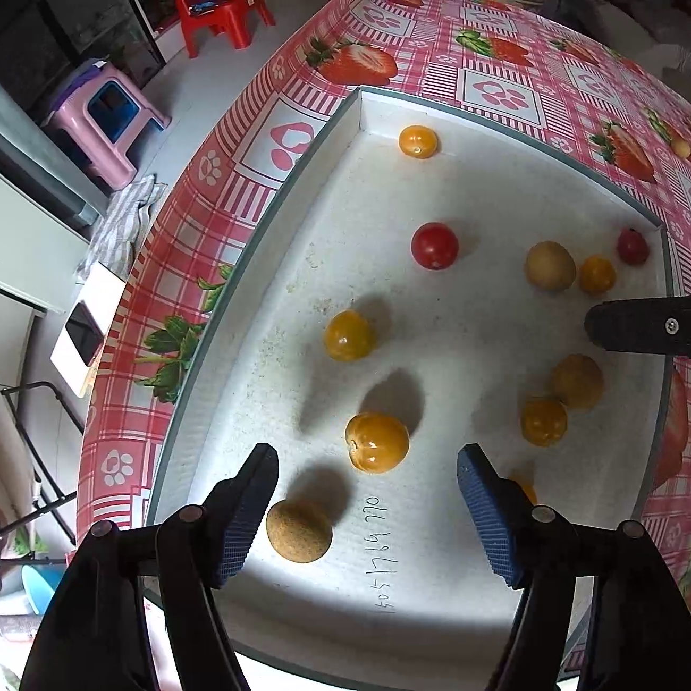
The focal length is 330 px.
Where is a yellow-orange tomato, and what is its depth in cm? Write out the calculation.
Pixel: (377, 437)
Edges: (346, 443), (409, 443)
Size in pixels = 409 − 346 = 63 px
Physical size ≈ 2.4 cm
Distance from the camera = focal length × physical size ÷ size in pixels = 330 × 2.4 ÷ 63 = 12.6 cm
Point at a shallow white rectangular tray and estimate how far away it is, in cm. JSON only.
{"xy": [471, 339], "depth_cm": 14.7}
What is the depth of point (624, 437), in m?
0.14
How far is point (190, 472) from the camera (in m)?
0.13
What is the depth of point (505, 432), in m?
0.14
